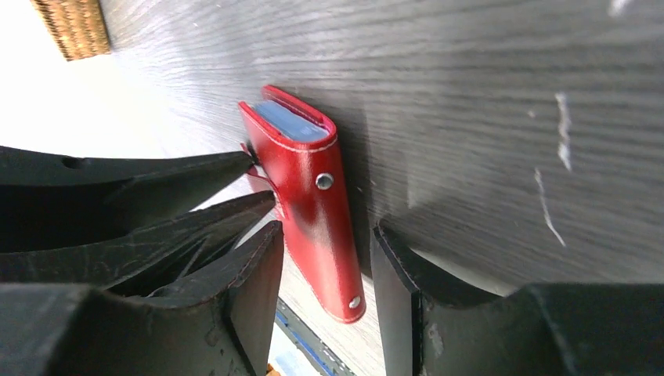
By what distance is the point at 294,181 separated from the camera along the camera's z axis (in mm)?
139

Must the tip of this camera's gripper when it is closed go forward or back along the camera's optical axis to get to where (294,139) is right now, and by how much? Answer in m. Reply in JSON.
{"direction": "back", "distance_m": 0.022}

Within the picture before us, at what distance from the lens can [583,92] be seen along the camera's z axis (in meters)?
0.066

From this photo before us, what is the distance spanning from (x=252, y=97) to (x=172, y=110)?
0.232m

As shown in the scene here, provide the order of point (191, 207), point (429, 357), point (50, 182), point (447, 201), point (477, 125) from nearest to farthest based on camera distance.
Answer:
point (429, 357) < point (477, 125) < point (447, 201) < point (50, 182) < point (191, 207)

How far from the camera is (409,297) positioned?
0.071 meters

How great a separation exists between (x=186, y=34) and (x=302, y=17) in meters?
0.140

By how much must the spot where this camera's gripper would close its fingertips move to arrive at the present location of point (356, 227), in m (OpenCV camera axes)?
(0.014, 0.002, 0.018)

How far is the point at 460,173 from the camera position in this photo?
3.92 inches

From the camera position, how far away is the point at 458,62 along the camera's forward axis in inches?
3.27

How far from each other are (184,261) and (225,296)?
3.83 inches

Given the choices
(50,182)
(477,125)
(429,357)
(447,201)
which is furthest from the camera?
(50,182)

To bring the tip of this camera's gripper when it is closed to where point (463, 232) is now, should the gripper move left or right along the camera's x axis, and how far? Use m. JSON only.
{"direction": "right", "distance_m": 0.045}

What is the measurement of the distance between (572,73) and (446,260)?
0.077 meters

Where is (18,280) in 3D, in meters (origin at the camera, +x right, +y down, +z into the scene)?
(-0.098, 0.028, 0.104)

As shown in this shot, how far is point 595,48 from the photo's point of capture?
0.061 m

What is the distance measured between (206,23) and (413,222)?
160mm

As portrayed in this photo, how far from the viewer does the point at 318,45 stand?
123 millimetres

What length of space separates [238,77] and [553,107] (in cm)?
16.4

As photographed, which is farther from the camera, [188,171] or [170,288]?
[188,171]

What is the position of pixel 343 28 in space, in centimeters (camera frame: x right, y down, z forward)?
(0.3, -5.2, 10.9)

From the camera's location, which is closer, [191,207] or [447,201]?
[447,201]

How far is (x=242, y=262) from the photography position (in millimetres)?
94

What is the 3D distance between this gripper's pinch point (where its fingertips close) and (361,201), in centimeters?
1.9

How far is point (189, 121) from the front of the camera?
1.102ft

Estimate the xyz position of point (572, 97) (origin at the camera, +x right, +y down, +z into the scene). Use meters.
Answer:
(0.048, -0.019, 0.068)

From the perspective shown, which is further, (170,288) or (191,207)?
(191,207)
